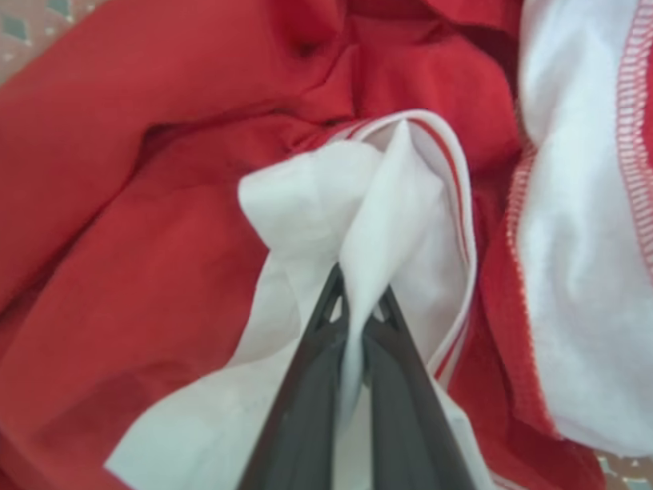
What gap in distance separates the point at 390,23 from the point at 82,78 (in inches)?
3.39

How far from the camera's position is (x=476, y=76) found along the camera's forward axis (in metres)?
0.103

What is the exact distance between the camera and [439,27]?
0.373 feet

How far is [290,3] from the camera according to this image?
4.14 inches

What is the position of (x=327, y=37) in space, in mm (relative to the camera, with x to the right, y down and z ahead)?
(1, -61, 115)

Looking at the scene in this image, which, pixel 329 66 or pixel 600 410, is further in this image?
pixel 329 66

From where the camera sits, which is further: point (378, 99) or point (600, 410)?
point (378, 99)

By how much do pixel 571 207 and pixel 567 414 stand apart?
0.169ft

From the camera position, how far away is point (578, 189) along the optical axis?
8.7 centimetres

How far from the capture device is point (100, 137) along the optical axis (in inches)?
3.98

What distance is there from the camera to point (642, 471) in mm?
101

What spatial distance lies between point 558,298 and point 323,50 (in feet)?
0.314

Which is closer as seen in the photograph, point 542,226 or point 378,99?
point 542,226

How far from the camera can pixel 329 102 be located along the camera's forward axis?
0.384ft

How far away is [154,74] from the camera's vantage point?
0.327 ft

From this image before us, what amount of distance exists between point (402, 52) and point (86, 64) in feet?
0.271

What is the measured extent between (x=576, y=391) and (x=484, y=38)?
3.94 inches

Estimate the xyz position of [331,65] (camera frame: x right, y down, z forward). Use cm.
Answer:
(0.2, -5.4, 11.9)

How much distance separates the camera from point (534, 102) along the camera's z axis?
9.5 cm

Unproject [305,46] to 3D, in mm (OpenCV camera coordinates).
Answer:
(-6, -58, 116)

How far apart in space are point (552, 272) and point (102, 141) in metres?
0.118
